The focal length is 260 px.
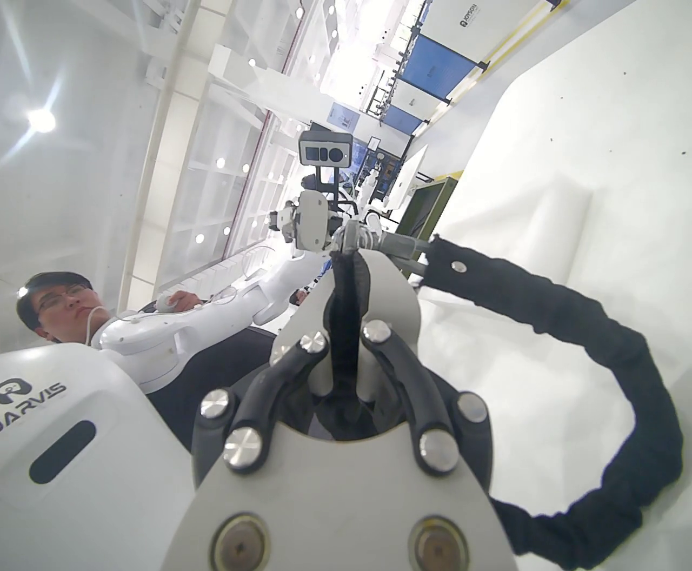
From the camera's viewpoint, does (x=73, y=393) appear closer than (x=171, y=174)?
Yes

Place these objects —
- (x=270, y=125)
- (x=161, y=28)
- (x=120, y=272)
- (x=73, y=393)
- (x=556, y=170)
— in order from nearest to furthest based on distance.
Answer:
(x=73, y=393) < (x=556, y=170) < (x=161, y=28) < (x=120, y=272) < (x=270, y=125)

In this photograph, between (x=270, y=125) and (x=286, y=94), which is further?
(x=270, y=125)

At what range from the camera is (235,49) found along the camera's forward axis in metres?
4.45

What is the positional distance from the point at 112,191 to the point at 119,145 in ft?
2.39

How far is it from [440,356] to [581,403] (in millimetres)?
213

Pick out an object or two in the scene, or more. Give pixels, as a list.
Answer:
- cylinder (397,247)

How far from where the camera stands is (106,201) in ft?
13.05

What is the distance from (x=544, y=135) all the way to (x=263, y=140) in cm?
694.5

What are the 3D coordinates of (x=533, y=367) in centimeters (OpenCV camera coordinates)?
(18.4, 8.9, 24.4)

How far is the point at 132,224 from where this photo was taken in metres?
4.46

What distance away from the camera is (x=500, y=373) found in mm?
280

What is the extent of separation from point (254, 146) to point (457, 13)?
4963mm

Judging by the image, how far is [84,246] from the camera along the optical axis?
387.1 cm

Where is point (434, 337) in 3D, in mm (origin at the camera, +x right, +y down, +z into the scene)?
(155, 105, 439)

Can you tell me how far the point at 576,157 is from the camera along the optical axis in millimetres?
291

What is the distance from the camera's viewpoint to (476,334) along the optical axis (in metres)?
0.34

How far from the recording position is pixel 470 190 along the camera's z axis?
53.8cm
